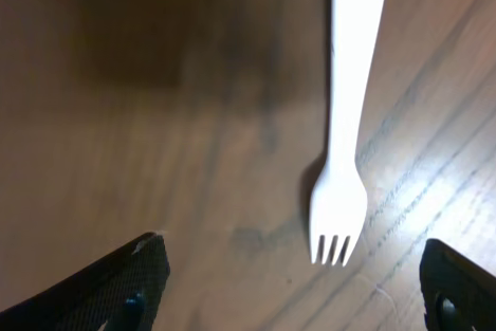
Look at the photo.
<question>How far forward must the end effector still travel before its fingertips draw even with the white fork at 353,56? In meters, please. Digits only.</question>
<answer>0.069</answer>
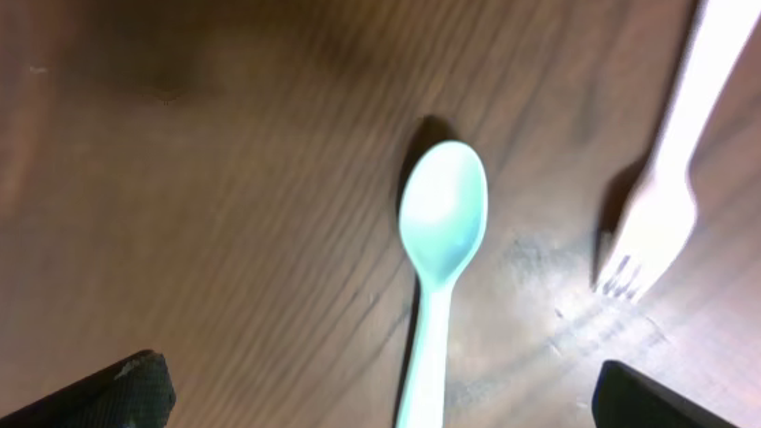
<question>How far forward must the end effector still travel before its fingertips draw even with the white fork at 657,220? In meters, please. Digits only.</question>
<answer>0.081</answer>
